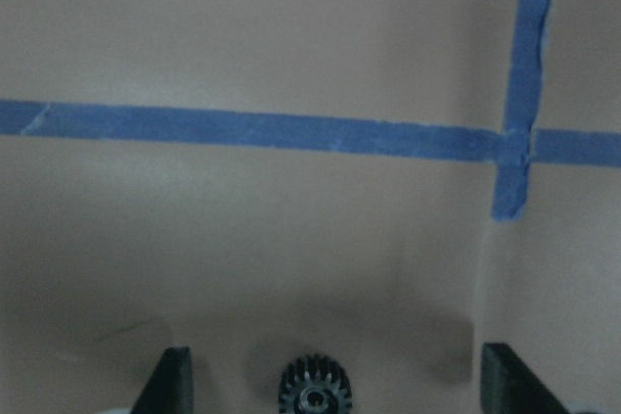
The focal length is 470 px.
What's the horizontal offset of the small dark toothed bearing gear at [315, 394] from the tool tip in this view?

Left by 0.6 cm

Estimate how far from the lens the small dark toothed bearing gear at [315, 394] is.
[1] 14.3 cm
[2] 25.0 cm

[1]

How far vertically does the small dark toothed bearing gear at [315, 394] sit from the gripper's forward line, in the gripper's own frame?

Down by 0.4 cm

